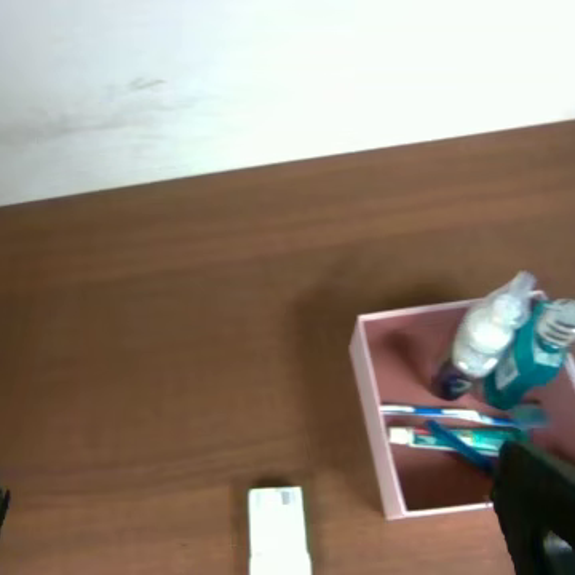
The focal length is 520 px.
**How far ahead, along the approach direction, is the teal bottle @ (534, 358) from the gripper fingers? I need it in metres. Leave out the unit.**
0.314

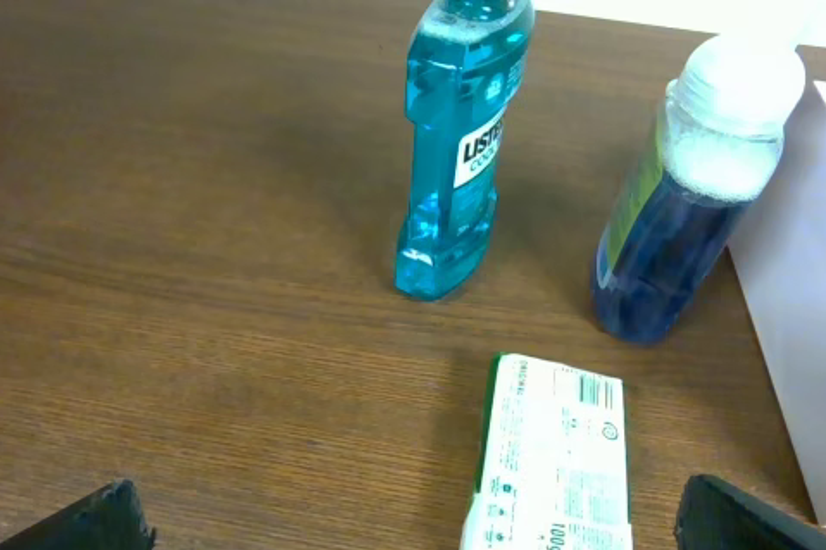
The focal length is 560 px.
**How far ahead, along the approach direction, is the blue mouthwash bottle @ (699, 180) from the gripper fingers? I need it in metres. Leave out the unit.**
0.142

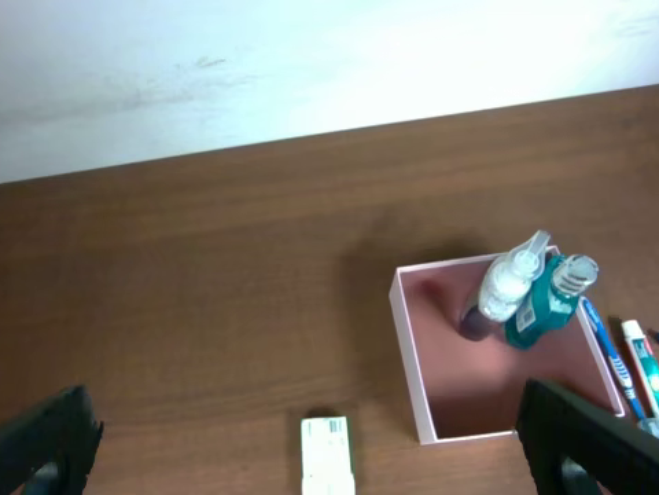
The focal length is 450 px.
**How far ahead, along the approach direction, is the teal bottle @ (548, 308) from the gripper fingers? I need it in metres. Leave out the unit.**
0.309

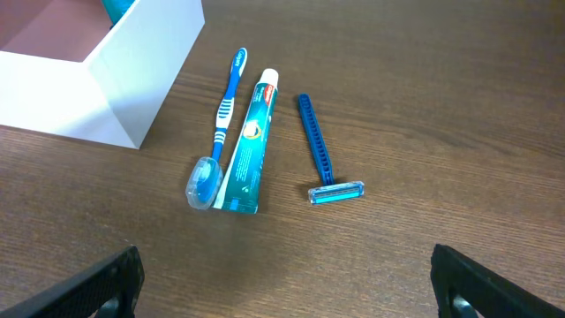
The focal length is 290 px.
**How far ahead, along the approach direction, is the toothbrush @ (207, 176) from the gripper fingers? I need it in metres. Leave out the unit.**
0.118

